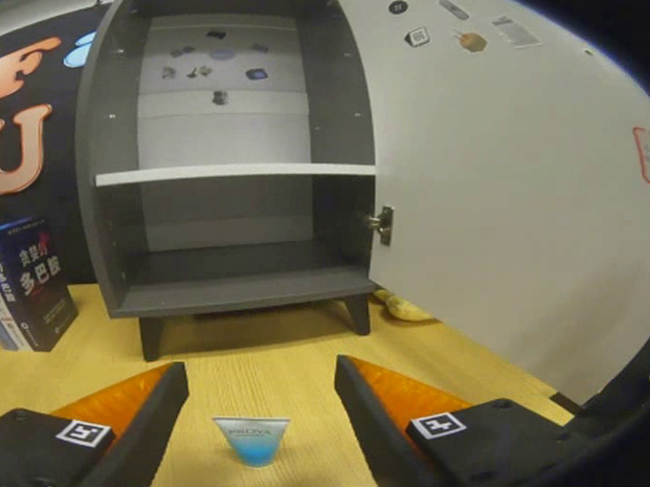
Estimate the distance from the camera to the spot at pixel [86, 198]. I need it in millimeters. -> 256 millimetres
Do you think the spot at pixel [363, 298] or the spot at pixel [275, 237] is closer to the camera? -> The spot at pixel [363, 298]
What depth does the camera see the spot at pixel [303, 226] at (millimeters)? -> 653 millimetres
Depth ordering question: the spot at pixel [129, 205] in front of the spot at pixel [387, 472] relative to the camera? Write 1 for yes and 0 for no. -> 0
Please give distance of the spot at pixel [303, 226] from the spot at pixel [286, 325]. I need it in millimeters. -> 272 millimetres
